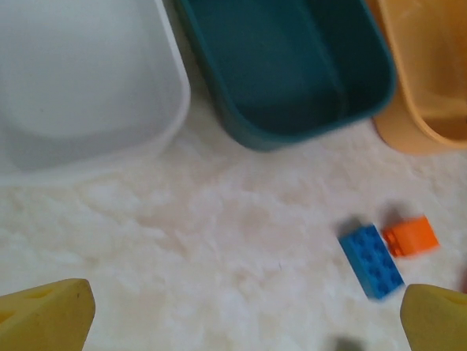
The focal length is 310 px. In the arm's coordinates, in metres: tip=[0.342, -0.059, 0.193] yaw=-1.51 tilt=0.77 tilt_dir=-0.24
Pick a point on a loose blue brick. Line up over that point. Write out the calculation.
Loose blue brick: at (371, 260)
Going straight down, the gripper lands at: (190, 279)
Gap right in the picture ~ 0.158 m
Gap up in the picture ~ 0.016 m
Picture right, in the arm's axes = (cos(yaw), sin(yaw)) = (cos(-1.51), sin(-1.51)) = (0.061, -0.998)
Picture up, in the arm's axes = (-sin(yaw), cos(yaw)) = (0.998, 0.061)
Move = gap right * picture right + gap up * picture up = 0.158 * (0.061, -0.998) + 0.016 * (0.998, 0.061) = (0.026, -0.157) m
Target = tip + move = (0.342, -0.059) + (0.026, -0.157) = (0.368, -0.216) m
Distance to move = sqrt(0.026**2 + (-0.157)**2) = 0.159 m
Already lined up (within 0.02 m)? 0.159 >= 0.02, so no
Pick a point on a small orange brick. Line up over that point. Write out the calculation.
Small orange brick: at (409, 235)
Going straight down, the gripper lands at: (190, 279)
Gap right in the picture ~ 0.199 m
Gap up in the picture ~ 0.040 m
Picture right, in the arm's axes = (cos(yaw), sin(yaw)) = (cos(-1.51), sin(-1.51)) = (0.061, -0.998)
Picture up, in the arm's axes = (-sin(yaw), cos(yaw)) = (0.998, 0.061)
Move = gap right * picture right + gap up * picture up = 0.199 * (0.061, -0.998) + 0.040 * (0.998, 0.061) = (0.052, -0.196) m
Target = tip + move = (0.342, -0.059) + (0.052, -0.196) = (0.394, -0.255) m
Distance to move = sqrt(0.052**2 + (-0.196)**2) = 0.203 m
Already lined up (within 0.02 m)? 0.203 >= 0.02, so no
